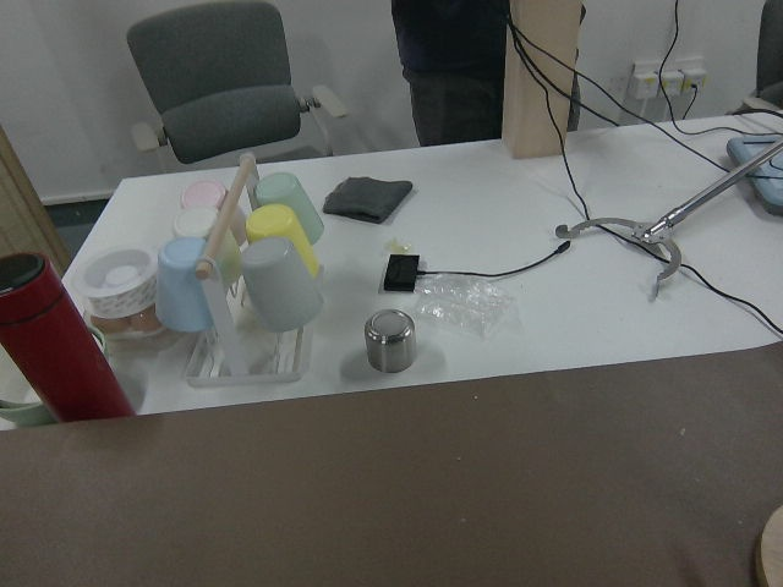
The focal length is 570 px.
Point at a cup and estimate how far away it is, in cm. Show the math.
Location: (284, 294)
Edges: (257, 241), (299, 327)
Size in pixels = sqrt((299 - 257)**2 + (327 - 241)**2) = 96 px
True size ~ 9.8 cm
Depth = focal length * true size / size in pixels = 570 * 9.8 / 96 = 58.2 cm
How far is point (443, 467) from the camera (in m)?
0.431
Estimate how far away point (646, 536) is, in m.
0.380
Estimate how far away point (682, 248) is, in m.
0.793
